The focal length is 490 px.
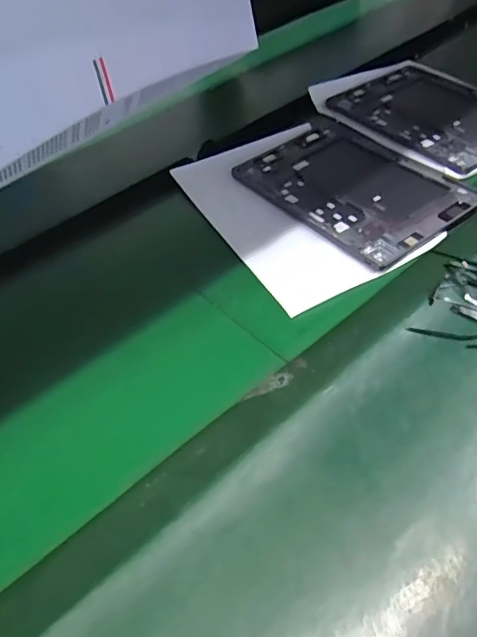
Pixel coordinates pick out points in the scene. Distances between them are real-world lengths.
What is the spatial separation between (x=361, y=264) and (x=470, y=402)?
17.4 cm

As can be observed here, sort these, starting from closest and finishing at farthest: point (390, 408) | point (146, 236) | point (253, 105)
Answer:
1. point (390, 408)
2. point (146, 236)
3. point (253, 105)

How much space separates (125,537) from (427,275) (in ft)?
1.092

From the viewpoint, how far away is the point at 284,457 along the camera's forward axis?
0.336m

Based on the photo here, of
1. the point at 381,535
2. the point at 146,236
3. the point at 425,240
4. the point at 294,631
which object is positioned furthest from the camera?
the point at 146,236

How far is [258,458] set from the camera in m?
0.339

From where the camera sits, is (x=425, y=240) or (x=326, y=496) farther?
(x=425, y=240)

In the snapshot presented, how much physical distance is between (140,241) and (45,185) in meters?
0.554

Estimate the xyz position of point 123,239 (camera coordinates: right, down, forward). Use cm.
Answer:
(-12.7, -8.8, 56.3)

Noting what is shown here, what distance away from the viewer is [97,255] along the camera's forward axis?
0.551m

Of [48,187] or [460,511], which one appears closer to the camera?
[460,511]

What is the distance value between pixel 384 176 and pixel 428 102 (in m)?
0.195

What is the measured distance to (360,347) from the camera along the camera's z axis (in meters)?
0.402

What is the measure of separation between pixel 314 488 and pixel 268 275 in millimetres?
227

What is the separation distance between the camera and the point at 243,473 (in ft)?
1.092

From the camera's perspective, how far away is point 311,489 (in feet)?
1.050

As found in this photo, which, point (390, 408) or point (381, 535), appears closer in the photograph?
point (381, 535)

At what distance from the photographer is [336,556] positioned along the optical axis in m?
0.293

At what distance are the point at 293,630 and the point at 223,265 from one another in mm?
338

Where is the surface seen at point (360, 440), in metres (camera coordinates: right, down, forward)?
(0.088, 0.088, 0.341)

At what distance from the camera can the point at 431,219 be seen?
503 mm

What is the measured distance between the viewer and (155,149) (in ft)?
3.328

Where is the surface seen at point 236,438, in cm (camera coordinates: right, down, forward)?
(-0.1, 8.9, 35.3)
